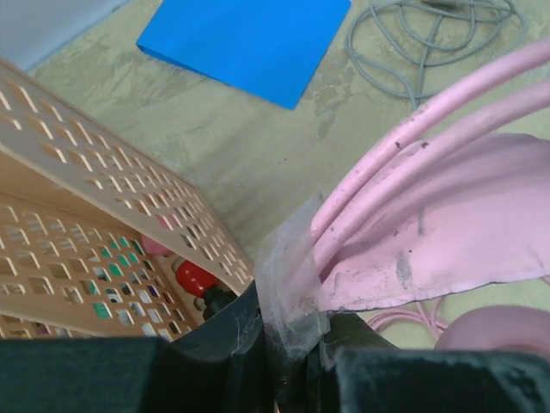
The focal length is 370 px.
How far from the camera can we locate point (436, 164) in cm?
8.8

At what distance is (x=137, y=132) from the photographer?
47.4 centimetres

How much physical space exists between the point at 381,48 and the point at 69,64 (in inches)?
16.37

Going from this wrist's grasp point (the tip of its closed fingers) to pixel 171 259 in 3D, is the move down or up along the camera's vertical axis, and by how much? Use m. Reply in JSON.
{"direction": "down", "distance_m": 0.030}

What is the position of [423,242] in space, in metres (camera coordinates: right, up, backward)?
(0.033, -0.008, -0.080)

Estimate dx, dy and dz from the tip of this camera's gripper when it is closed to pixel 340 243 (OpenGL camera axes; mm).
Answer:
(7, 18, 62)

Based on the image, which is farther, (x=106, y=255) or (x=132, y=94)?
(x=132, y=94)

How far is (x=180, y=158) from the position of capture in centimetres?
44.8

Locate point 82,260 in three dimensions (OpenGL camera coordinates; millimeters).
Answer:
(-148, -42, -302)

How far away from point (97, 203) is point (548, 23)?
0.47m

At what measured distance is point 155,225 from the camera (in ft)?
0.80

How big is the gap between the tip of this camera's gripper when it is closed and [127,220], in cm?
11.0

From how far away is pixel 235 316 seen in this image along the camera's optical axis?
0.09 meters

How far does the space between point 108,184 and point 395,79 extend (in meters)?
0.32

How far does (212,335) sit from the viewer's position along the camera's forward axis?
7.8 cm

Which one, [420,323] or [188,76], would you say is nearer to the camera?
[420,323]

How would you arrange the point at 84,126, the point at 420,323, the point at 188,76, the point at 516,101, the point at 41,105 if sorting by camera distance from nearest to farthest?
the point at 516,101, the point at 41,105, the point at 84,126, the point at 420,323, the point at 188,76

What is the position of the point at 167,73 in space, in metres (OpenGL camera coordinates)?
(-0.135, 0.168, -0.485)

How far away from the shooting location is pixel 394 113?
39.3 cm

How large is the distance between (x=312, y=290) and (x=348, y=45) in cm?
40.6

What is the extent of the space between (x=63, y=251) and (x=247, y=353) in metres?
0.27

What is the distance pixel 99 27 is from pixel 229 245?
0.38 m

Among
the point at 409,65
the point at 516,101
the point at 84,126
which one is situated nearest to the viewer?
the point at 516,101

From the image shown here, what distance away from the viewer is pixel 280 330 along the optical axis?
0.279ft

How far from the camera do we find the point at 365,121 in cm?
40.0

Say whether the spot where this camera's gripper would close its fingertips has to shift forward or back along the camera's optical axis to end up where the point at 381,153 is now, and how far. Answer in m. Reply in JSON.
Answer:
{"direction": "back", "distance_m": 0.063}
